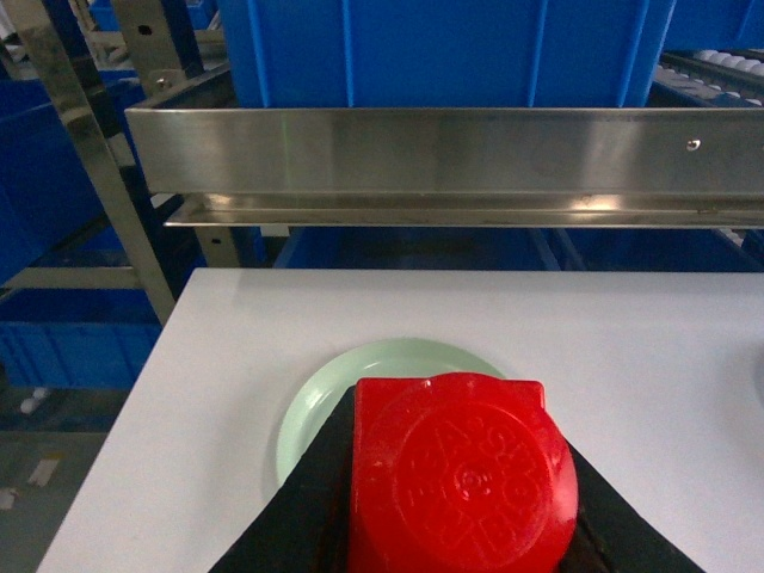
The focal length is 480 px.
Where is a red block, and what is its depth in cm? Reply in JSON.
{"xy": [460, 479], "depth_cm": 6.3}
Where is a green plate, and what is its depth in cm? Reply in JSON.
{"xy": [316, 412], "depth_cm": 36.9}
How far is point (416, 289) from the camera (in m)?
0.482
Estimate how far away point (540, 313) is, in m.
0.456
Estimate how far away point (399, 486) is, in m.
0.063
